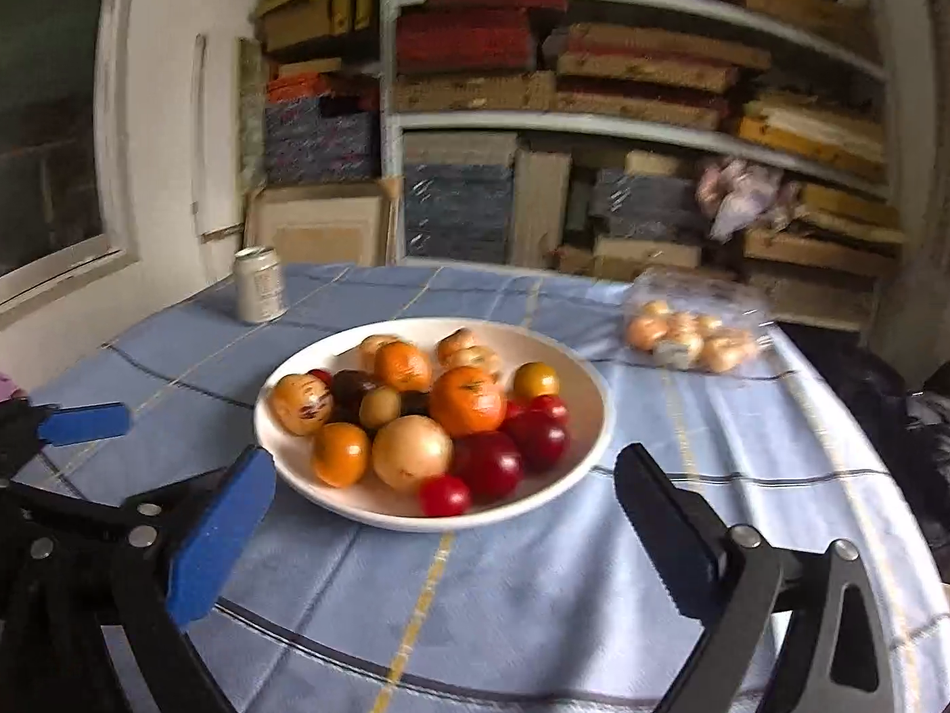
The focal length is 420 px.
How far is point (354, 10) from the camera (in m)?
1.225
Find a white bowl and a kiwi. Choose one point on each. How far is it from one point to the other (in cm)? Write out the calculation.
White bowl: at (585, 449), depth: about 24.0 cm
Kiwi: at (380, 406), depth: about 25.3 cm
Difference across the image: about 13.0 cm
Depth difference = 25.3 - 24.0 = 1.3 cm
Total distance = sqrt(difference across the image^2 + depth difference^2) = sqrt(13.0^2 + 1.3^2) = 13.1 cm
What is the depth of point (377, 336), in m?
0.365
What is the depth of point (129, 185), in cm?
103.4
